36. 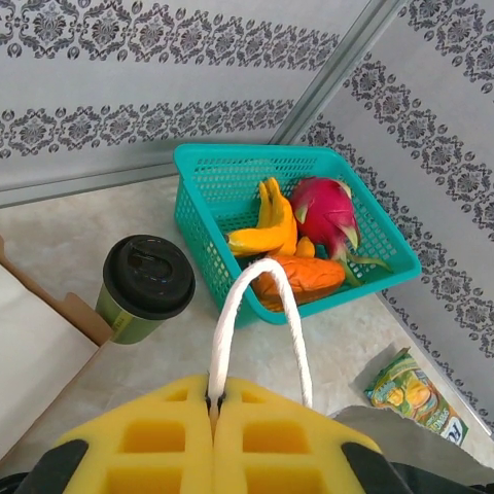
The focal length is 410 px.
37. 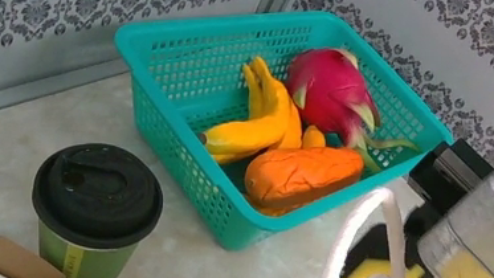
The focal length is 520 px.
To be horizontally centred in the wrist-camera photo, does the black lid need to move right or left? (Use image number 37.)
right
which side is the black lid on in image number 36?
left
